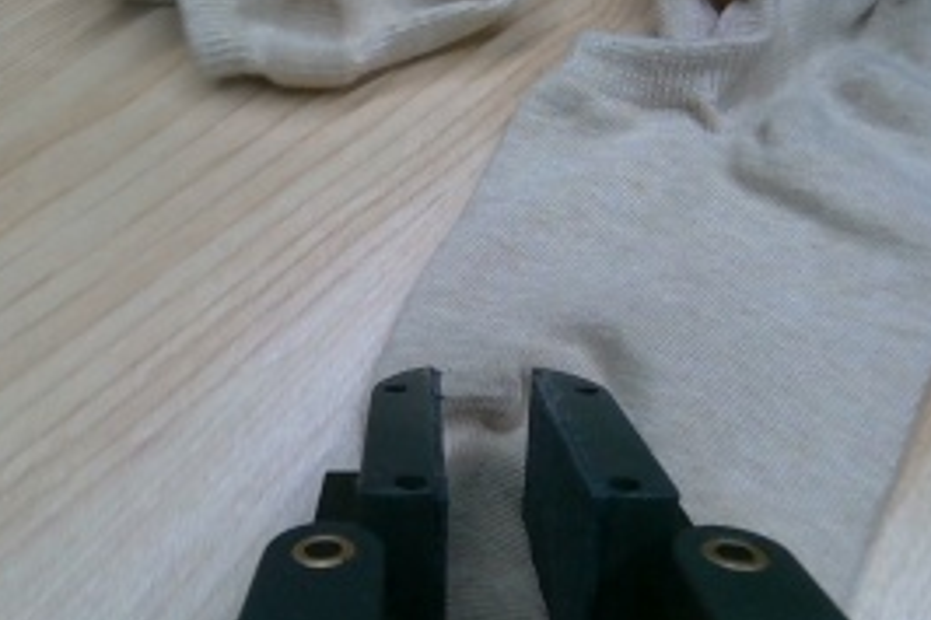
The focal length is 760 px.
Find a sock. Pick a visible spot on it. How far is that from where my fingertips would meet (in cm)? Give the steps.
Where the fingertips would meet: pixel (474, 443), depth ≈ 11.4 cm
Sock: pixel (715, 246), depth ≈ 12.0 cm
Forward = object depth - fingertip depth = 12.0 - 11.4 = 0.6 cm
Right of the fingertips ≈ 3.9 cm
Down from the fingertips ≈ -3.1 cm
Distance = sqrt(forward^2 + right^2 + down^2) = sqrt(0.6^2 + 3.9^2 + (-3.1)^2) = 5.0 cm
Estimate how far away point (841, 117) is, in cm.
13.9
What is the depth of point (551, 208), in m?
0.128
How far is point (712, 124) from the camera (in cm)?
13.8
